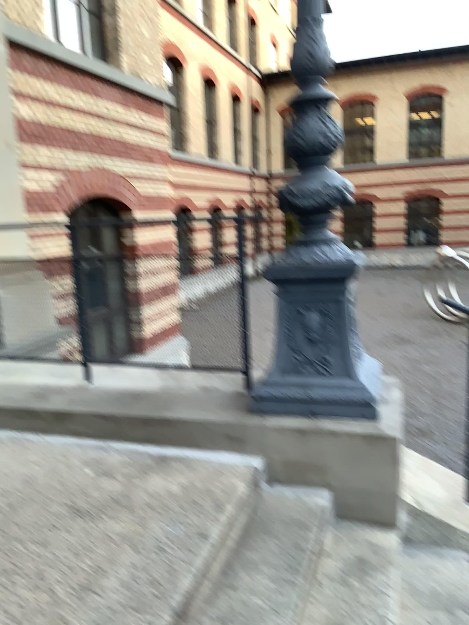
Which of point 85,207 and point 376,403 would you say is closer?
point 376,403

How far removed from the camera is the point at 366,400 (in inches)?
97.3

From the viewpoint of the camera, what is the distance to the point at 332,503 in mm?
2473

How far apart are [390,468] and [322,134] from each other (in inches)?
62.9

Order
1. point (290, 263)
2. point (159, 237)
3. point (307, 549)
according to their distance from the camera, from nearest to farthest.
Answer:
point (307, 549) → point (290, 263) → point (159, 237)

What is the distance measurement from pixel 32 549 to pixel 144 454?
763mm

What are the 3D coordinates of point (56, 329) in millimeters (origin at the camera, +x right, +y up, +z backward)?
(-1136, -154, -3322)

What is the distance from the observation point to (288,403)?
257 cm

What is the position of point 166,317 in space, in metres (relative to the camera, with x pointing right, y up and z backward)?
(-0.40, -0.07, -3.08)

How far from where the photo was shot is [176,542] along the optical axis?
1880 millimetres

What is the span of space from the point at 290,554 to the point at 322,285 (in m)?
1.21

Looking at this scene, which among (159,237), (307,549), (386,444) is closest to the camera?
(307,549)

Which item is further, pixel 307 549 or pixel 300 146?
pixel 300 146

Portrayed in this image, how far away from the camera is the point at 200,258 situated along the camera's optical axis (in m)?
2.91

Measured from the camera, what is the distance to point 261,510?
2.30 meters

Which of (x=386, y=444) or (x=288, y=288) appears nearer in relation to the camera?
(x=386, y=444)

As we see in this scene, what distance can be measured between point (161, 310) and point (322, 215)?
112 cm

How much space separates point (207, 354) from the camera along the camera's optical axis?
3.05 m

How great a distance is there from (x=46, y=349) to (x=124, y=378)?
591 mm

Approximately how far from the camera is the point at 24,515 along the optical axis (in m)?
2.09

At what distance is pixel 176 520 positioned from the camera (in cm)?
202

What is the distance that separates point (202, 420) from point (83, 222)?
140cm

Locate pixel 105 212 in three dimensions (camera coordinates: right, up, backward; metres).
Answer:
(-0.76, 0.55, -3.07)
